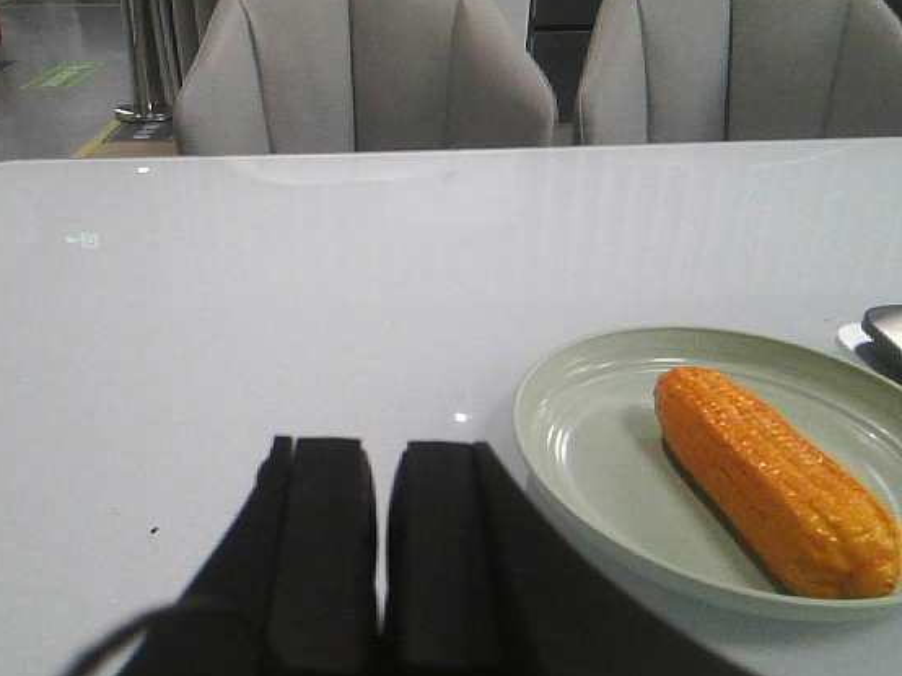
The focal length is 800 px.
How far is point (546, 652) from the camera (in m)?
0.07
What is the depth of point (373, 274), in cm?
58.8
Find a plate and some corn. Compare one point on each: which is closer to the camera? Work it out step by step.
Plate: at (588, 435), depth ≈ 39.2 cm
Corn: at (816, 526), depth ≈ 29.0 cm
Comparison: 29.0 < 39.2
Closer to the camera: corn
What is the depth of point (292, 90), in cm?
107.9
